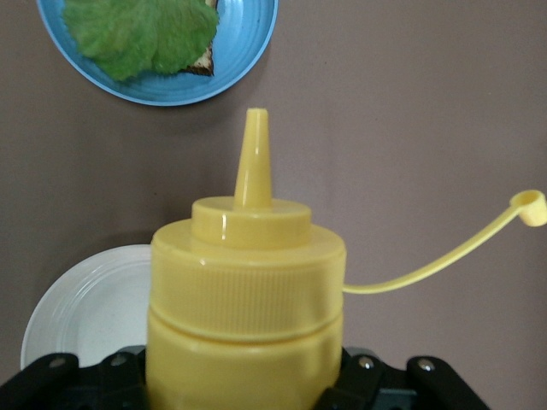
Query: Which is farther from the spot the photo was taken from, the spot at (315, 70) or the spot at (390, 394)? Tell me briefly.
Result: That would be the spot at (315, 70).
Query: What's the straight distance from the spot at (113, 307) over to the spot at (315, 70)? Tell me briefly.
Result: Straight line: 29.3 cm.
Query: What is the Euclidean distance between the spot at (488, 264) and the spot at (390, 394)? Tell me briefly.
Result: Roughly 31.8 cm in a straight line.
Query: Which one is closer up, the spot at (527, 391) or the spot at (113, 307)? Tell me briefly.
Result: Looks like the spot at (113, 307).
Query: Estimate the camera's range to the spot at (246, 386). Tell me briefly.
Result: I'd estimate 7.7 cm.
